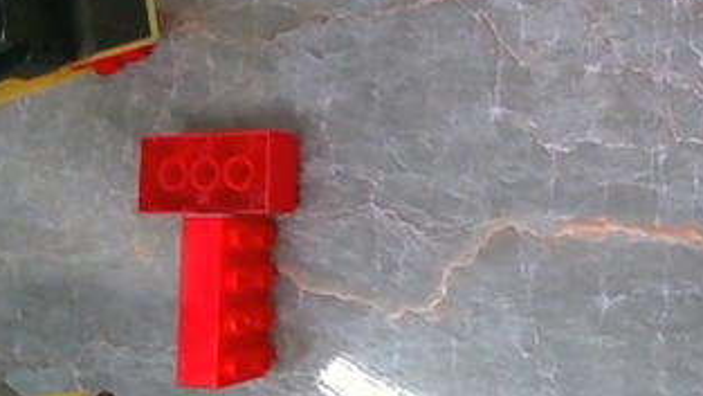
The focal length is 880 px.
* **the studded red lego located at (201,172) real width:** 3.2 centimeters.
